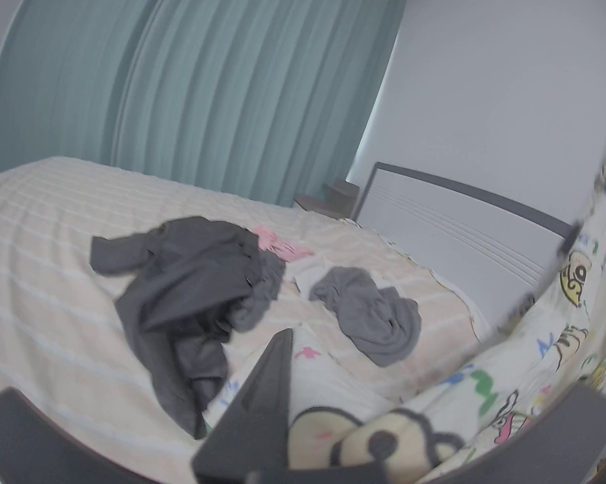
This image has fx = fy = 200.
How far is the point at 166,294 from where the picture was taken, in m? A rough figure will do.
Approx. 0.24 metres.

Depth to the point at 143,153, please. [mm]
Approx. 1026 millimetres.

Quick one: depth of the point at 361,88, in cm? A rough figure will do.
Approx. 130 centimetres.

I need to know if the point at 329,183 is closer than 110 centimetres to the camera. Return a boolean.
False

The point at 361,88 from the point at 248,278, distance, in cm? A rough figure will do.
Approx. 167 centimetres.

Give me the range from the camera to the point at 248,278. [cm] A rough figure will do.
Approx. 35 centimetres.

